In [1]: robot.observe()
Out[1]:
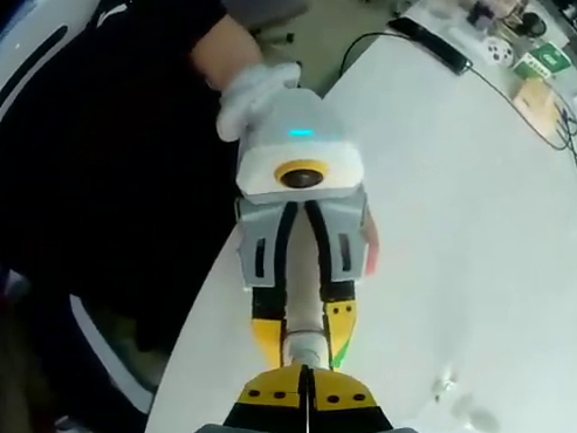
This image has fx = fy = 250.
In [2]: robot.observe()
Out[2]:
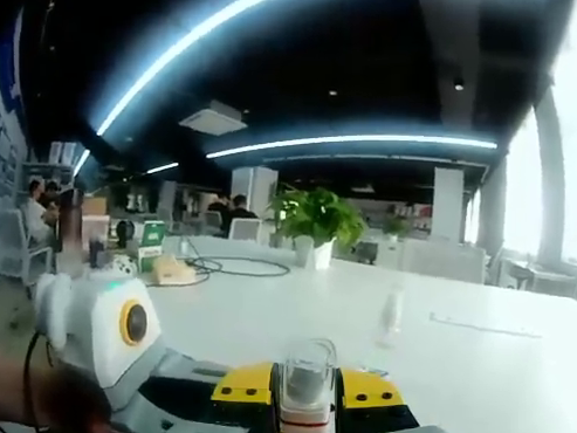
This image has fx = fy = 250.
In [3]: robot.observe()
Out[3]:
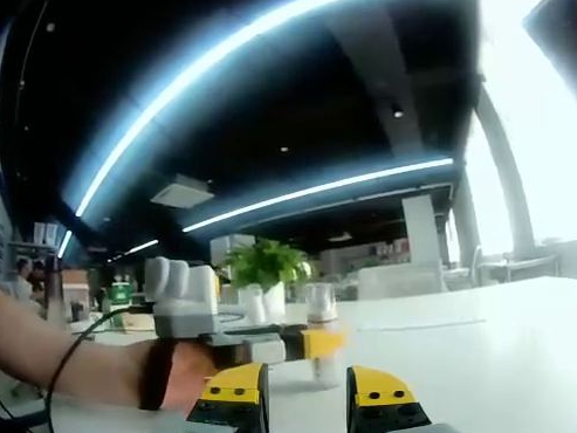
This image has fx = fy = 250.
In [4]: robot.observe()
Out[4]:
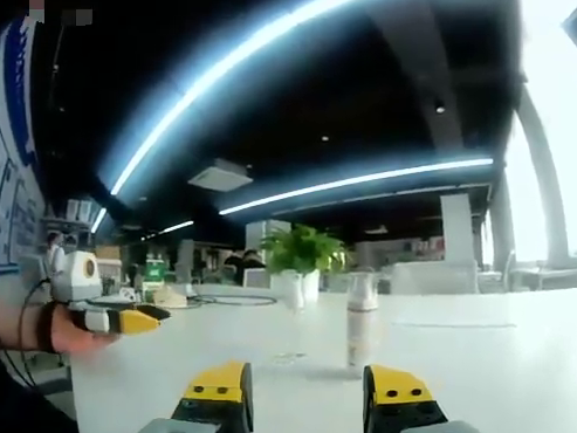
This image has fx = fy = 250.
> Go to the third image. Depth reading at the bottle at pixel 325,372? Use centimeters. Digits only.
23.7
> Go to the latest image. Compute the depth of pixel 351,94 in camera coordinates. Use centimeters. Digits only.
244.6
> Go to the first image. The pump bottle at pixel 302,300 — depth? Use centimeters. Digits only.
22.8
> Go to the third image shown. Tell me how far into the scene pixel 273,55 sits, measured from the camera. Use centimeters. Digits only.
195.5
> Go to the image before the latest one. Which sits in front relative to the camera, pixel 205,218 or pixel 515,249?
pixel 515,249
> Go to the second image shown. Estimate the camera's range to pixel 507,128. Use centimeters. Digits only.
238.4
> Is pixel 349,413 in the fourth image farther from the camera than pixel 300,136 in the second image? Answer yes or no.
no
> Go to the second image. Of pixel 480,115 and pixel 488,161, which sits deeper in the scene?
pixel 488,161
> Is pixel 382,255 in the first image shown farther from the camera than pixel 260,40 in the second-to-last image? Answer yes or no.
no
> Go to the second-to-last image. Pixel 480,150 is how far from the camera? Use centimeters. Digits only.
244.9
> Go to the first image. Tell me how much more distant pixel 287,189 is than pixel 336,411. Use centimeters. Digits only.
9.0
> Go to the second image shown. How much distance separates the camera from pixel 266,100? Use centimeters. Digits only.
329.0
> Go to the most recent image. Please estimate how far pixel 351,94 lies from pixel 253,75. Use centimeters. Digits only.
106.1
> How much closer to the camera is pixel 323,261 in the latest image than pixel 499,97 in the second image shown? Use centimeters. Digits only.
96.8
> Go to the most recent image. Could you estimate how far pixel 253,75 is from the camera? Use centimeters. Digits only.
227.2
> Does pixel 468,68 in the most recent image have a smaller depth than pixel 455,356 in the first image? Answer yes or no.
no
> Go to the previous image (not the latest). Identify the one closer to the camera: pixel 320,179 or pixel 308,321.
pixel 308,321
